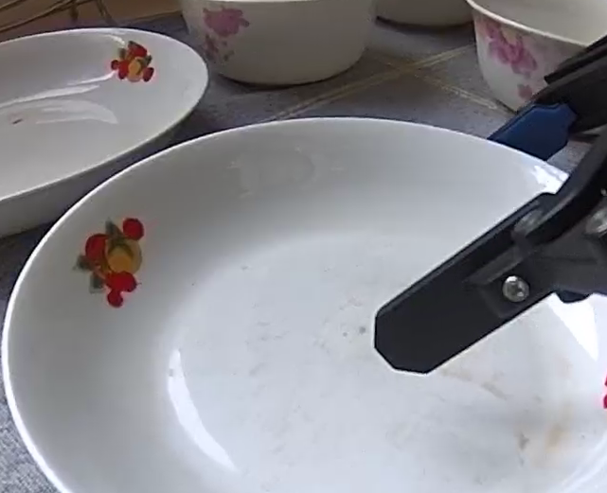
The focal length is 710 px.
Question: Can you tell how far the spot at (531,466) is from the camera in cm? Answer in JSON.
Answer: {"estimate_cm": 15.9}

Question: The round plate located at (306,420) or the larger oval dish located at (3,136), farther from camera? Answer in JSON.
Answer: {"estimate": "larger oval dish"}

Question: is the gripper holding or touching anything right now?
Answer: It isn't clearly holding anything; the open jaws are around the right-hand rim of the big white dish.

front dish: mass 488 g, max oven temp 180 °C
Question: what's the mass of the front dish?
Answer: The front dish has a mass of 488 g.

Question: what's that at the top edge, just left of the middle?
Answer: A white bowl with pink flowers

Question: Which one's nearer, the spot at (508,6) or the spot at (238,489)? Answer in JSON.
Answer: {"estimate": "spot at (238,489)"}

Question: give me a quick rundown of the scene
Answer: A large white dish with a red and yellow fruit-like design fills the foreground, with a dark gripper reaching over it from the right. A similar white dish sits at the upper left, and white bowls, some with pink flowers, are along the back. Everything is on a greyish surface.

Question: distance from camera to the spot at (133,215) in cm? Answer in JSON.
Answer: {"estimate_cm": 21.7}

